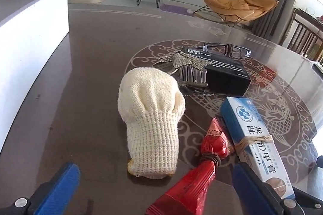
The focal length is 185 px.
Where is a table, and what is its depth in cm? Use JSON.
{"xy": [87, 95], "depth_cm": 20.6}
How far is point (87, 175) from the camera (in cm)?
14.3
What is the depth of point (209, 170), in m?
0.14
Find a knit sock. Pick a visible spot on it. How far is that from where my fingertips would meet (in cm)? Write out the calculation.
Where the fingertips would meet: pixel (154, 159), depth ≈ 13.1 cm
Knit sock: pixel (151, 119), depth ≈ 15.2 cm
Ahead = object depth − fingertip depth = 15.2 − 13.1 = 2.1 cm
Right of the fingertips ≈ -0.2 cm
Down from the fingertips ≈ -2.8 cm
Straight-line distance = √(ahead² + right² + down²) = √(2.1² + (-0.2)² + (-2.8)²) = 3.5 cm
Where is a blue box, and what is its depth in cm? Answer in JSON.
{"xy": [254, 139], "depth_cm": 17.1}
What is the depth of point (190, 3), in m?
2.38
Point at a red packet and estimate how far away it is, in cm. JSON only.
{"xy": [189, 190], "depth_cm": 12.0}
